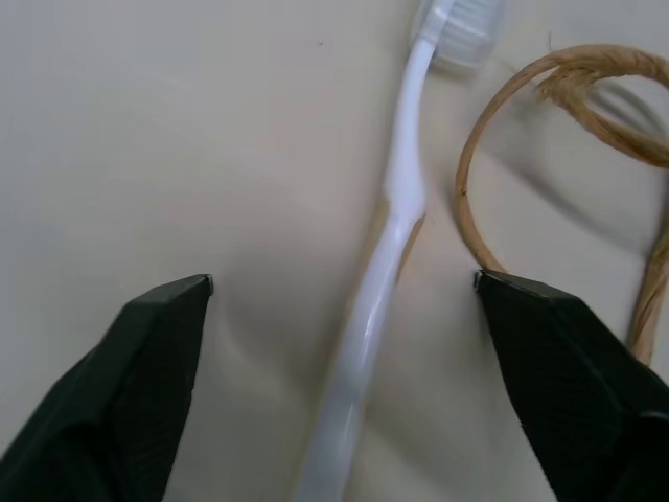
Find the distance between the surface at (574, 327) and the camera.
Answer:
0.066 m
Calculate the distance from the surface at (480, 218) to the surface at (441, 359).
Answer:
0.038 m
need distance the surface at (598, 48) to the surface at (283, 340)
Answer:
0.111 m
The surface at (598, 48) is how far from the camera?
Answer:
0.107 m
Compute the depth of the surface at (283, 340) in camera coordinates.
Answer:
0.096 m
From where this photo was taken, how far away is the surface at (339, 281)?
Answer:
0.098 m
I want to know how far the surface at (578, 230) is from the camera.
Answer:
0.109 m
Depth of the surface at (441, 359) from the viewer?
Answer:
0.096 m
